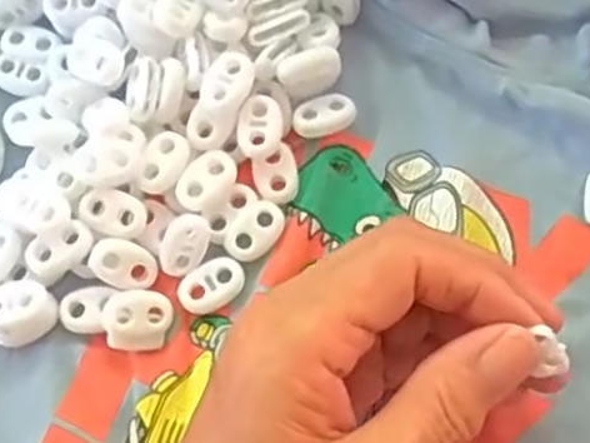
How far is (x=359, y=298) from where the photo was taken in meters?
0.21

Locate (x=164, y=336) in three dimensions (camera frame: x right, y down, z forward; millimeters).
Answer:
(-43, 38, 273)

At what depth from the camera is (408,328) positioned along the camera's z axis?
0.24 metres

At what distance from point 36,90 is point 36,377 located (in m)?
0.10

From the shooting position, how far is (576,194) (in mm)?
282

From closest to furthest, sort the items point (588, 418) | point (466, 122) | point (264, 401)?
1. point (264, 401)
2. point (588, 418)
3. point (466, 122)

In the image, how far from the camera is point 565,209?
281 mm

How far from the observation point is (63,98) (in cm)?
28.7

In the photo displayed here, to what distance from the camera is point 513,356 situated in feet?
0.70

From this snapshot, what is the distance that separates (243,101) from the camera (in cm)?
28.0

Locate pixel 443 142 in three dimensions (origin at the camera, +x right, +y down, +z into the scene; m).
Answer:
(0.053, -0.028, 0.289)

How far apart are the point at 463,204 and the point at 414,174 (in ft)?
0.07

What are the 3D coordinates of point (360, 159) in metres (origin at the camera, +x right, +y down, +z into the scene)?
(0.023, -0.022, 0.288)

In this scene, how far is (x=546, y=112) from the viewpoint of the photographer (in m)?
0.28

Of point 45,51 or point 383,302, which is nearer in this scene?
point 383,302

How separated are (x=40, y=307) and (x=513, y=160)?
16.8 centimetres

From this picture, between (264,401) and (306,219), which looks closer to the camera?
(264,401)

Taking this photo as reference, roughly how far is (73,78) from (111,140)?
3.1 cm

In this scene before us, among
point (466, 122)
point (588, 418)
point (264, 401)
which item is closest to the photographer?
point (264, 401)

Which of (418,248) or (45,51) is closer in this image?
(418,248)

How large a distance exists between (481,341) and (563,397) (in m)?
0.06

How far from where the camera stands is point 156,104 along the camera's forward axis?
0.28 meters

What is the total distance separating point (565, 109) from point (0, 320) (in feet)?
0.66
